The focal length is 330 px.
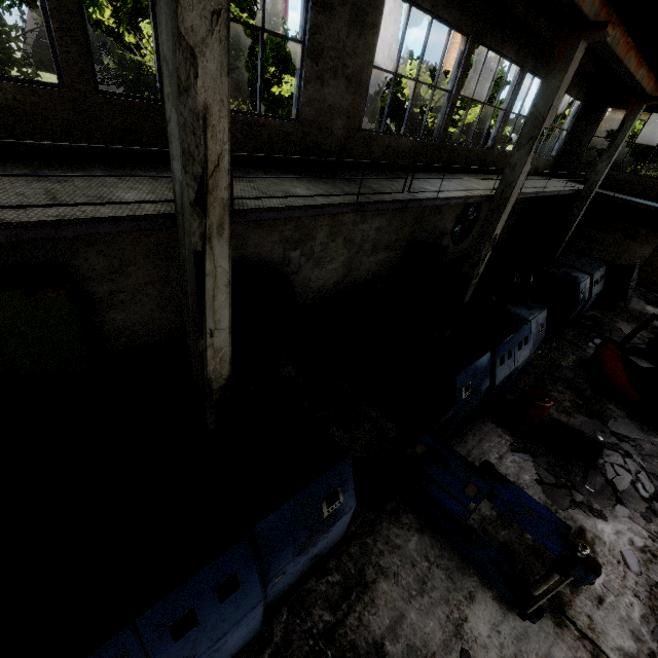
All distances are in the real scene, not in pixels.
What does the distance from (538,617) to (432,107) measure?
21345 mm

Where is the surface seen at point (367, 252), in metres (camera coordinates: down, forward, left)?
(-2.60, 11.16, -1.31)

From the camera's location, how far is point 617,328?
475 inches

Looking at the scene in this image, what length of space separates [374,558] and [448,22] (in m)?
12.1

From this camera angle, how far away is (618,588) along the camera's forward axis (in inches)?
202

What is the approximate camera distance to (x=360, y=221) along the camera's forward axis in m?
10.1

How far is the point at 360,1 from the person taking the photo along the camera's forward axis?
21.8 ft

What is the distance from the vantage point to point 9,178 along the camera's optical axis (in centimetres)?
398

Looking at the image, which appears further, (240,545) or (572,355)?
(572,355)

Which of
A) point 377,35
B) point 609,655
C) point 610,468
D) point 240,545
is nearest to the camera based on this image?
point 240,545

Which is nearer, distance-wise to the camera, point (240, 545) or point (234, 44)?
point (240, 545)

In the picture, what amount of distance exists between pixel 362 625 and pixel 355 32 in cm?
1040

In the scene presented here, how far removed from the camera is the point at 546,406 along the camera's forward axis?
22.7ft

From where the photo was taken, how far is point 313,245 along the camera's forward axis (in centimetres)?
927

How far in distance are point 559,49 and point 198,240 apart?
9.57 meters

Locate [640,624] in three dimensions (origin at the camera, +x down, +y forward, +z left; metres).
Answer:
(4.30, 4.79, -4.53)

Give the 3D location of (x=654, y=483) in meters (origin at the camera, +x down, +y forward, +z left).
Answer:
(3.24, 6.90, -6.82)

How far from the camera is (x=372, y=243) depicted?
11.1m

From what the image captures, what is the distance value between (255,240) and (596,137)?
20291 millimetres

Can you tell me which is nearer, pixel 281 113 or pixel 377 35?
pixel 377 35

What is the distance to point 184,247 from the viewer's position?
13.1 feet

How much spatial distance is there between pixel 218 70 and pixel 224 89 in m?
0.15

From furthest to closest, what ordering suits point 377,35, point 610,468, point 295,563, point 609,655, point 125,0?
point 125,0
point 377,35
point 610,468
point 609,655
point 295,563
